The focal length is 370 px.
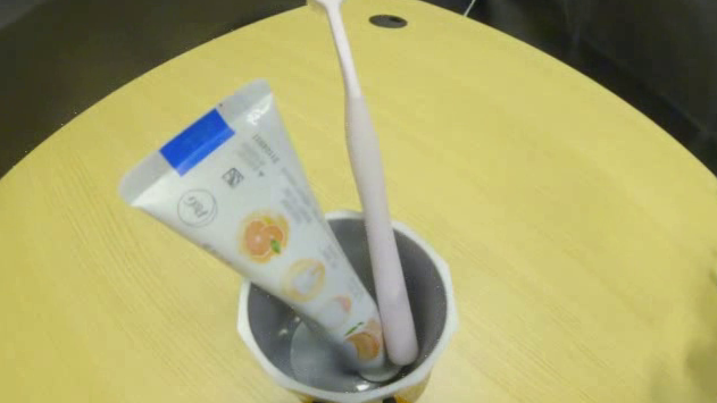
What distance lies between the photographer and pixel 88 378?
202 mm

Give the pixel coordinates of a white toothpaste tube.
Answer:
[243,206]

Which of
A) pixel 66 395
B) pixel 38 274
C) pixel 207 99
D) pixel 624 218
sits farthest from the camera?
pixel 207 99

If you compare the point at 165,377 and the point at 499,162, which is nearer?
the point at 165,377

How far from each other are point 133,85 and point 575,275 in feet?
2.036

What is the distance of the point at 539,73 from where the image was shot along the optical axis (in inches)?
19.24

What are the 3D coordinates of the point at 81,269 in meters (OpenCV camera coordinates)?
(-0.266, 0.063, 0.265)

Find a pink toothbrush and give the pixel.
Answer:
(363, 148)

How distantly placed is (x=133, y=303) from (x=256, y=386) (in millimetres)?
134

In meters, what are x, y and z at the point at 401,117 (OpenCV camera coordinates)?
(0.048, -0.107, 0.389)

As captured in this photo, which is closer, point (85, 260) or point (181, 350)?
point (181, 350)

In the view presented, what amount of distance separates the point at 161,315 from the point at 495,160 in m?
0.357

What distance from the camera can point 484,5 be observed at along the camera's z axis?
2.264ft

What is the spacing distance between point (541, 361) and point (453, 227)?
149 mm

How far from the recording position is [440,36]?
0.521m

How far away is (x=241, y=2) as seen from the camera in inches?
17.96

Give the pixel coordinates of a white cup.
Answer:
(430, 286)

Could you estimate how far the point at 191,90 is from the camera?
1.391 ft

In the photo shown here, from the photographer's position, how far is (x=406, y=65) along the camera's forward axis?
1.500ft

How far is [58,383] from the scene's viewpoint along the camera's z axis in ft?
0.634
